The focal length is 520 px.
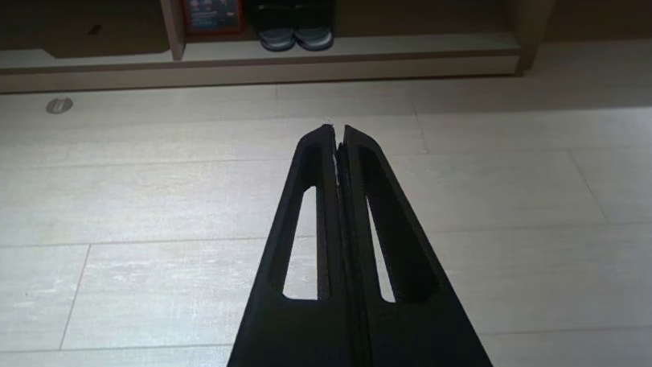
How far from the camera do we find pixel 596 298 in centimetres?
86.6

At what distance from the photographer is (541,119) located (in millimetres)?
1162

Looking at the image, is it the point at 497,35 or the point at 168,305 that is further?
the point at 497,35

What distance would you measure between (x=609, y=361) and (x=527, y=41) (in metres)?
0.71

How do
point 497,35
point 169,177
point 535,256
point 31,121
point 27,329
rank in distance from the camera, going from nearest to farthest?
point 27,329, point 535,256, point 169,177, point 31,121, point 497,35

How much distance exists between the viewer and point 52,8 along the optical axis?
50.75 inches

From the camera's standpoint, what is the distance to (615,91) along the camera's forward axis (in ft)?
4.04

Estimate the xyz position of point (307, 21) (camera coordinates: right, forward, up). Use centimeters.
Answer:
(-4.4, 121.0, 38.1)

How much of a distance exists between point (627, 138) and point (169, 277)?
964 mm

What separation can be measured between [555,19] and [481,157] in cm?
60.6

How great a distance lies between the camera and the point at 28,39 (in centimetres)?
119.4

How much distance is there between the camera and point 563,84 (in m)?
1.25

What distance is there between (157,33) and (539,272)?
0.97 metres

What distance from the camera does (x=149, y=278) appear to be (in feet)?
2.80

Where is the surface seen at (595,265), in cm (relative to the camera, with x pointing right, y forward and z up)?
(45.1, 90.9, -13.6)

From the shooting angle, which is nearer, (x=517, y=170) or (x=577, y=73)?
(x=517, y=170)

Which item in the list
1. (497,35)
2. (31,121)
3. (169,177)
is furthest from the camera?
(497,35)

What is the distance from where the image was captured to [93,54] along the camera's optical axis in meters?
1.16

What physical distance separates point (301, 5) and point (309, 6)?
20 mm

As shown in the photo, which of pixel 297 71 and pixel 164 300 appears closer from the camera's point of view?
pixel 164 300

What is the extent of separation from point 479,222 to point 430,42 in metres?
0.48

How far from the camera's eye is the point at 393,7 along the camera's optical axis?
1325 millimetres

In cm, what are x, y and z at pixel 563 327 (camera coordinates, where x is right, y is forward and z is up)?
(36.1, 82.8, -22.0)
